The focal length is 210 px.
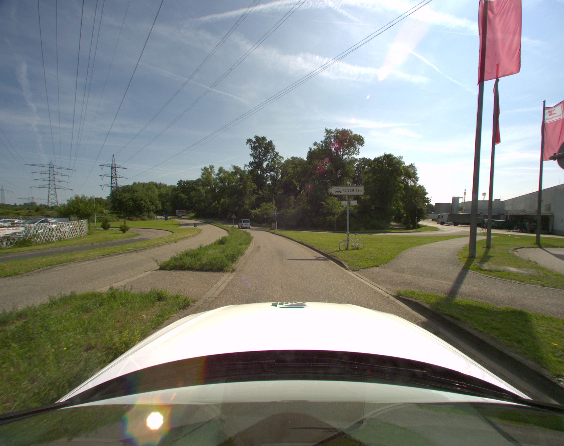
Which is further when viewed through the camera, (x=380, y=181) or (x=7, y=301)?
(x=380, y=181)

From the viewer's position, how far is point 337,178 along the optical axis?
54.2 metres

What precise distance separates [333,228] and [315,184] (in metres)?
13.5

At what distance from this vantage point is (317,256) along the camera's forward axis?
11.1m

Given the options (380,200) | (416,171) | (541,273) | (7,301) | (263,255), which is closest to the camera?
(7,301)

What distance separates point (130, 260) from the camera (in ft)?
31.8

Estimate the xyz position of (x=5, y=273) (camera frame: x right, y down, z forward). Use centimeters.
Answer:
(-903, 164, 680)

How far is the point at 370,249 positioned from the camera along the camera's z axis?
1229cm

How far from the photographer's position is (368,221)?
42232mm

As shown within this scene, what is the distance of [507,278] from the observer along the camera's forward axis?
18.3ft

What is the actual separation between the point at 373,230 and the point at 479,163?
34.0m

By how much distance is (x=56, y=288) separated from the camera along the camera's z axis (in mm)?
5214

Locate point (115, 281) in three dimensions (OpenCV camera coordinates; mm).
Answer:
(-4677, 1618, 5803)

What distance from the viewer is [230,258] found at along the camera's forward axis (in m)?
7.92

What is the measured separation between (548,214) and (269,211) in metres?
63.8

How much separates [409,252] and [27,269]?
16081 millimetres

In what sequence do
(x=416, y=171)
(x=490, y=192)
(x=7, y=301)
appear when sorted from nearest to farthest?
1. (x=7, y=301)
2. (x=490, y=192)
3. (x=416, y=171)

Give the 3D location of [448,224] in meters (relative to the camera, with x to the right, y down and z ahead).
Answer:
(54.21, 1.00, 70.30)

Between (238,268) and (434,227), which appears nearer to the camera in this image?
(238,268)

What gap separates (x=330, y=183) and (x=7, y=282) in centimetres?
6063

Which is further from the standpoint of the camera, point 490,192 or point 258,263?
point 490,192

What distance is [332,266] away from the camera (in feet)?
27.3

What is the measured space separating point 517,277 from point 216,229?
1770 inches
